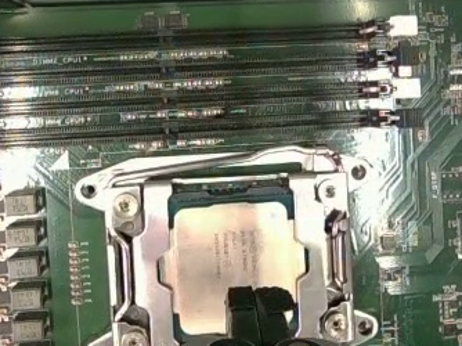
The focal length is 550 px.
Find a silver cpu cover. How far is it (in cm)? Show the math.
Location: (259, 223)
Edge pixels: (108, 256), (350, 247)
Size in pixels = √((350 − 108)² + (256 − 247)²) = 242 px
True size ≈ 8.3 cm
Depth = focal length × true size / size in pixels = 550 × 8.3 / 242 = 18.9 cm
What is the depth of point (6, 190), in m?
0.18
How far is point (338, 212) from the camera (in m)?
0.19
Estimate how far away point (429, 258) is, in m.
0.20
